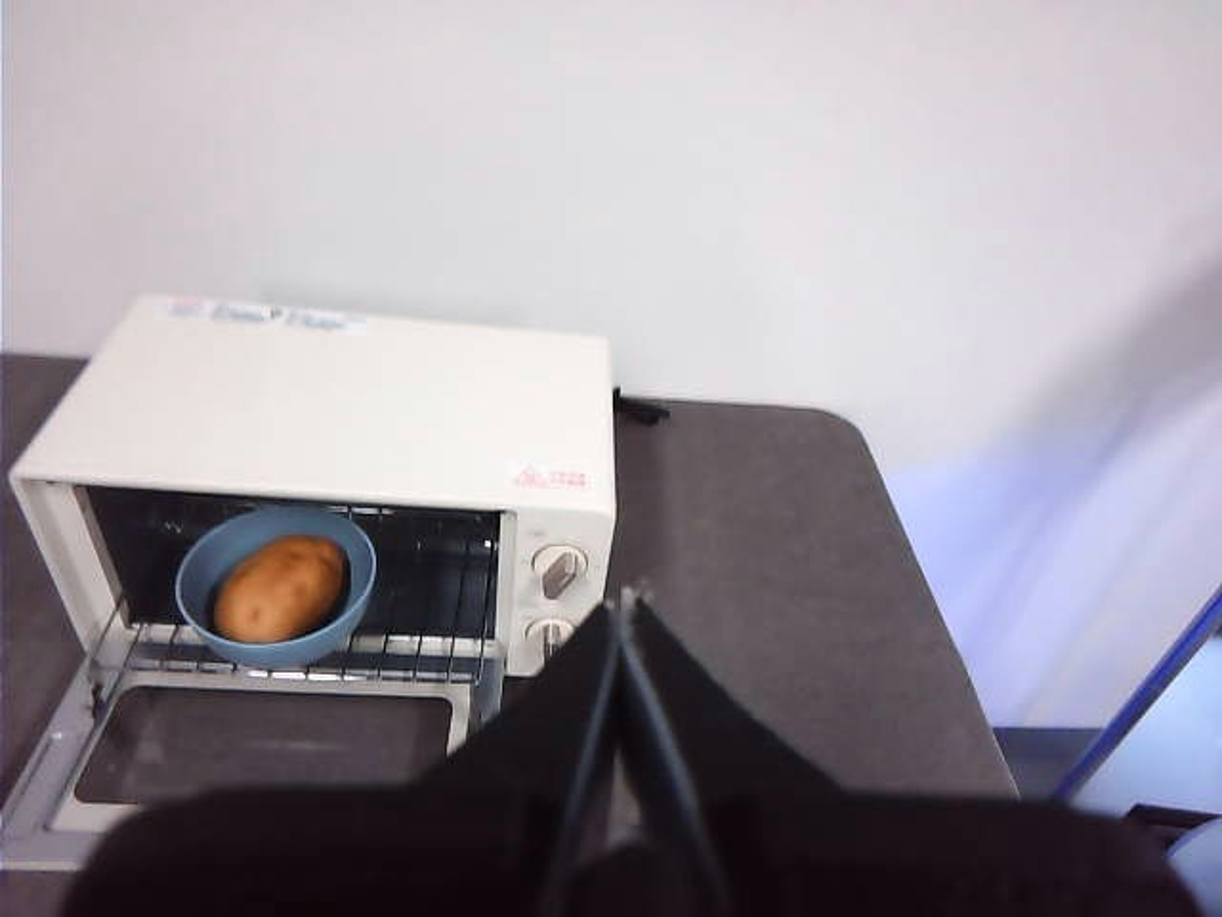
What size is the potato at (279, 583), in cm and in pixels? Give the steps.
Real size: about 7.0 cm
Endpoints: (279, 539), (279, 640)
Size in pixels = 640 - 539 = 101 px
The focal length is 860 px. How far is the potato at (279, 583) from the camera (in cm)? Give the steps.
Distance from the camera = focal length * real size / size in pixels = 860 * 7.0 / 101 = 59.6 cm
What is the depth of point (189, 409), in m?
0.56
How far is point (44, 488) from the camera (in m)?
0.51
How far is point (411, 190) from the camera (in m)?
0.82
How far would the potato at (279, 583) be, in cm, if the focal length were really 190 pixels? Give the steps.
Distance from the camera = focal length * real size / size in pixels = 190 * 7.0 / 101 = 13.2 cm
